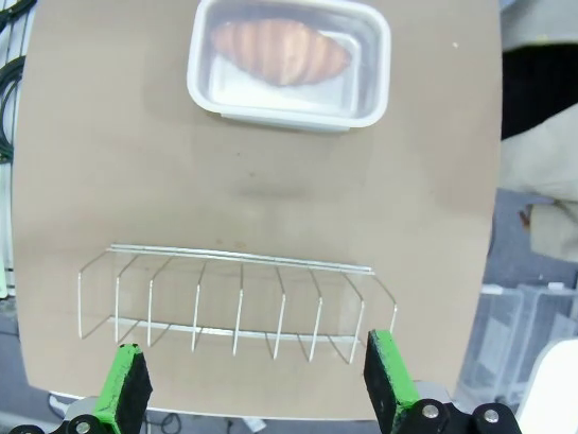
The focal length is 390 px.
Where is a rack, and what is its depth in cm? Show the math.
Location: (195, 294)
Opposite edges: (232, 351), (241, 253)
Span in the image = √((241 - 232)² + (351 - 253)²) = 98 px
Actual span ≈ 11.8 cm
Distance from the camera = focal length × actual span / span in the image = 390 × 11.8 / 98 = 47.0 cm
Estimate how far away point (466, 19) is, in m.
0.375
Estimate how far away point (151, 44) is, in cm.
37.1
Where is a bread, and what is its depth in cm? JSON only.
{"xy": [282, 52], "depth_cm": 34.6}
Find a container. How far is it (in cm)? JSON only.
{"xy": [344, 101], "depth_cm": 39.7}
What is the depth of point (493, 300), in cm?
136.5
